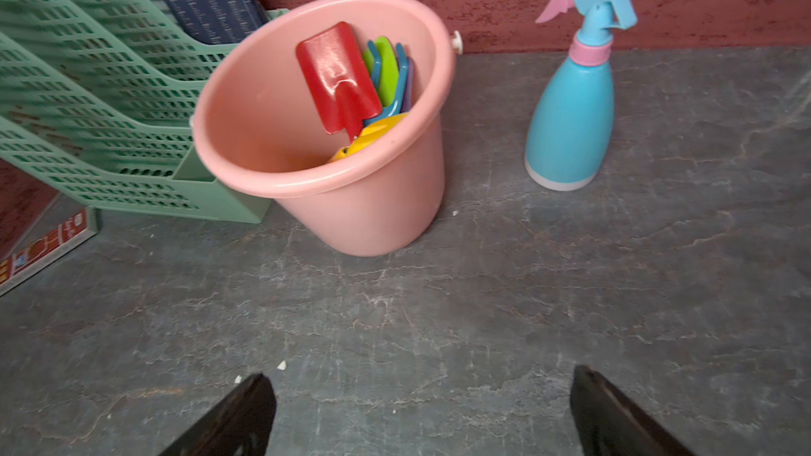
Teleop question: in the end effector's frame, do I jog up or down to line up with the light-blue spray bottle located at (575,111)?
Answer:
Go up.
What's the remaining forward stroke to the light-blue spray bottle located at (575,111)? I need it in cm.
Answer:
23.9 cm.
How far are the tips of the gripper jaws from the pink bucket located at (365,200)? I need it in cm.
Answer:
Estimated at 17.9 cm.
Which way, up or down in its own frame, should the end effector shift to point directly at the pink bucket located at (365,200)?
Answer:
Shift down.
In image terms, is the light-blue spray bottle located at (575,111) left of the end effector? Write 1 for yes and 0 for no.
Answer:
0
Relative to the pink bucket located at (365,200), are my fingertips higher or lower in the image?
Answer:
The fingertips are lower in the image.
